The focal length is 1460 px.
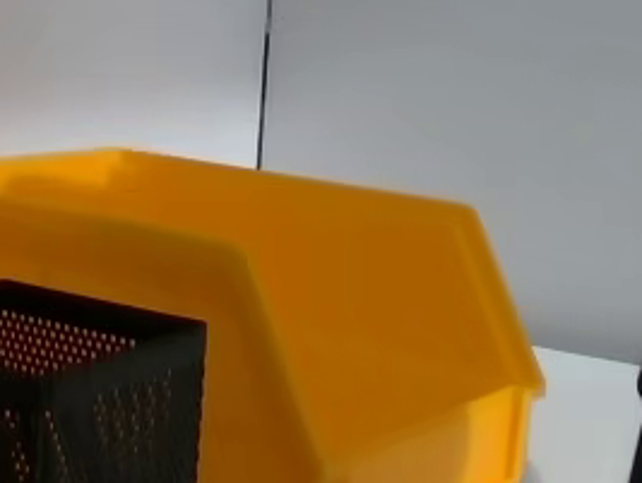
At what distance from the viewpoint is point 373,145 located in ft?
2.965

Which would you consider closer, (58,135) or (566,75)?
(58,135)

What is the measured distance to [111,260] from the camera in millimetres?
465

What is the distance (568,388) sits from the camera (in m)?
0.765

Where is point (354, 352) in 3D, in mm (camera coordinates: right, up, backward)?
(13, -42, -566)

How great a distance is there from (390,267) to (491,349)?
0.165ft

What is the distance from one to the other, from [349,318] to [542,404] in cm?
19.2

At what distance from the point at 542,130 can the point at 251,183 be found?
1.036ft

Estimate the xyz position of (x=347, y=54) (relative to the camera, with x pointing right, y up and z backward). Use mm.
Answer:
(17, 116, -902)

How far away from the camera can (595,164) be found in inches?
33.60

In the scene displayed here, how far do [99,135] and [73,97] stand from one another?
3.3 cm

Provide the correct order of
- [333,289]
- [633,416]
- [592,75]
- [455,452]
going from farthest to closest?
1. [592,75]
2. [633,416]
3. [333,289]
4. [455,452]

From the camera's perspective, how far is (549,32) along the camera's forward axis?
85.3cm

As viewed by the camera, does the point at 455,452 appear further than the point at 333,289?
No

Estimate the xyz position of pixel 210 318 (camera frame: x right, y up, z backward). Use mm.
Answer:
(-34, -23, -446)

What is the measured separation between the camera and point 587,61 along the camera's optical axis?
33.35 inches

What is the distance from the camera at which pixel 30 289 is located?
414mm

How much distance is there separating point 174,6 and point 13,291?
424mm

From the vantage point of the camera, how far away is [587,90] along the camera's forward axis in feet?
2.787

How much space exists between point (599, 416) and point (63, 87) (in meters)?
0.307

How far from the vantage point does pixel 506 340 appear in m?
0.532

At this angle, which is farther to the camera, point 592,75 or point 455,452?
point 592,75

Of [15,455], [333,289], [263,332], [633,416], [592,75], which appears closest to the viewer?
[15,455]
